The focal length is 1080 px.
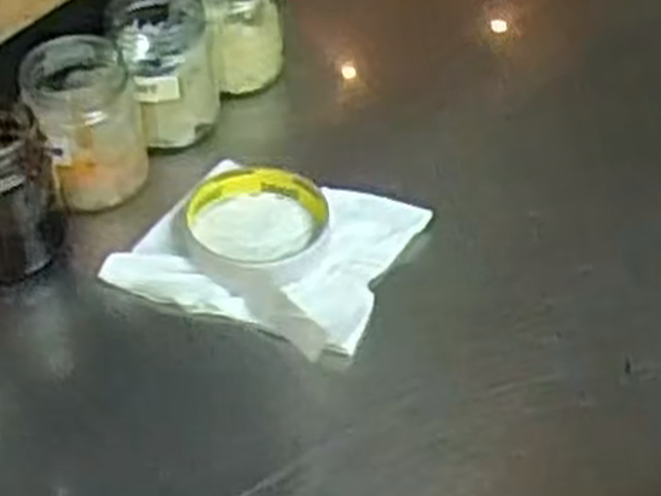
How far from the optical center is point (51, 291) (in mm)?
593

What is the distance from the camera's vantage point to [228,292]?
1.862 ft

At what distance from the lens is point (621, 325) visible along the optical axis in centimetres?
55.9

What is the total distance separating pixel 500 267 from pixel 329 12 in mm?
394

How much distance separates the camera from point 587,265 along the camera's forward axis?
595 mm

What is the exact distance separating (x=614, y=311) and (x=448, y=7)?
0.52 metres

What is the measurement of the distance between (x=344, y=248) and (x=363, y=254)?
0.45 inches

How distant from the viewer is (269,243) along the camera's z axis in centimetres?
60.8

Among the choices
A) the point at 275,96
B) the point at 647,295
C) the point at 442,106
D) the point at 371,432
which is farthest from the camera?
the point at 442,106

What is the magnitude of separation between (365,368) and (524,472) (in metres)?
0.09

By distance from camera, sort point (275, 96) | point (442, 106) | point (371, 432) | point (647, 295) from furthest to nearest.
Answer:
point (442, 106), point (275, 96), point (647, 295), point (371, 432)

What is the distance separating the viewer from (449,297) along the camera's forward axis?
57.5 centimetres

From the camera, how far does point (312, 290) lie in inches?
22.65

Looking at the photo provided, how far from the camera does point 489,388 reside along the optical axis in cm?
53.4

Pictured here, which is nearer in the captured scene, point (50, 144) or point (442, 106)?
point (50, 144)

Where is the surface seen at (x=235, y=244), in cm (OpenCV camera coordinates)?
(-5.3, -0.2, 60.0)

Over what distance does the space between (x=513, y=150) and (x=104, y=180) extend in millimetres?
631

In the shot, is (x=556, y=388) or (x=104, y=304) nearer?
(x=556, y=388)

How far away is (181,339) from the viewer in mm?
571

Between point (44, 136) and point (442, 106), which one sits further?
point (442, 106)

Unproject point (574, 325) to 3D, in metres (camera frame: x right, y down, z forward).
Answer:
(0.123, 0.039, 0.560)

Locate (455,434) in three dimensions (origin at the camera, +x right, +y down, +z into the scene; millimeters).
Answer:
(58, 87, 515)

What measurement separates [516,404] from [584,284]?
8.9 cm
